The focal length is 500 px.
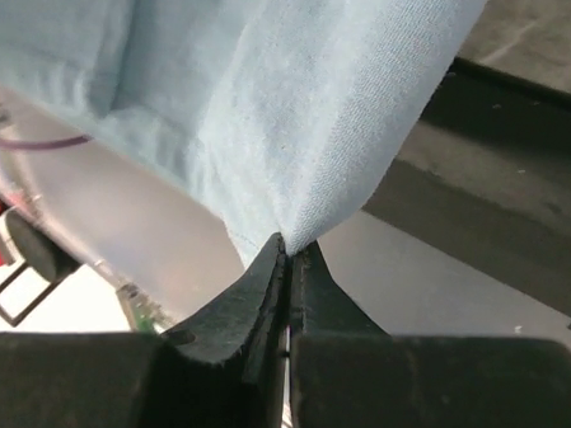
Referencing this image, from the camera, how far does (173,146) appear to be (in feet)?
0.85

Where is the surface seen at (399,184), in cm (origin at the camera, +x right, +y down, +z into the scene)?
(7.0, -1.8, 30.3)

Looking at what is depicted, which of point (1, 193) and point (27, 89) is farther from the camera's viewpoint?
point (1, 193)

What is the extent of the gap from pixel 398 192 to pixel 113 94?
0.17m

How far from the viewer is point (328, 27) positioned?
0.15 meters

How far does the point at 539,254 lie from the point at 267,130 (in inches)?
7.10

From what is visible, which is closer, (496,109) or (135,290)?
(496,109)

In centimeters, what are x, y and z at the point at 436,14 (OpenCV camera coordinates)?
(3.9, -5.2, 12.5)

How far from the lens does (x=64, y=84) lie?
0.800 feet

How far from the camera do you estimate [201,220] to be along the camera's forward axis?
1.702 ft

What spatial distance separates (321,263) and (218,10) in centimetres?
17.7

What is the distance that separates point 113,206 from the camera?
0.67 metres

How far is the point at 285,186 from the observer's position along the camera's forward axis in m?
0.15

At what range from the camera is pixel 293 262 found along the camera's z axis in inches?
4.69

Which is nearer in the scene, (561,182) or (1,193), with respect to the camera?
(561,182)

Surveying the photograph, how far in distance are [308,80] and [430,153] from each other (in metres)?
0.14

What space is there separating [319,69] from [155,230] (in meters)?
0.50

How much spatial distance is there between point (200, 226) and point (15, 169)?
1.832 feet

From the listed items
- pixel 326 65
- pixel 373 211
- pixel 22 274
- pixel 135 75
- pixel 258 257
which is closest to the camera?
pixel 258 257

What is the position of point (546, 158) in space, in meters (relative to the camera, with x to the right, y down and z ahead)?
(0.125, -0.027, 0.231)

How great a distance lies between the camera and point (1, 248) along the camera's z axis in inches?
55.67

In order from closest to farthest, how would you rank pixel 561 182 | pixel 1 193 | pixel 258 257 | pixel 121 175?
pixel 258 257 → pixel 561 182 → pixel 121 175 → pixel 1 193

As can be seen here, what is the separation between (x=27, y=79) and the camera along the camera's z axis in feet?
0.80
